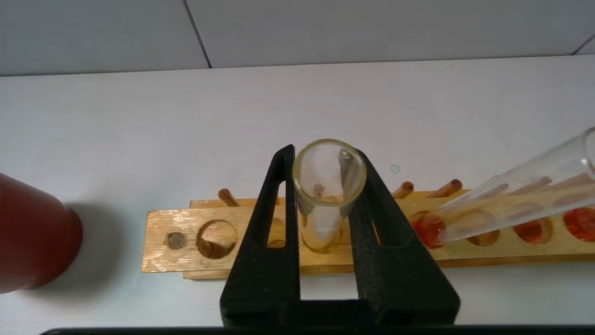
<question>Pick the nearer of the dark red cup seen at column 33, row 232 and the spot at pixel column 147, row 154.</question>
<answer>The dark red cup seen at column 33, row 232</answer>
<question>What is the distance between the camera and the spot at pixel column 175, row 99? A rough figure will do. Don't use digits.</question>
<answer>Thirty-two centimetres</answer>
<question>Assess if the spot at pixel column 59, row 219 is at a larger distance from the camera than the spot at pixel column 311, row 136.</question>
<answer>Nope</answer>
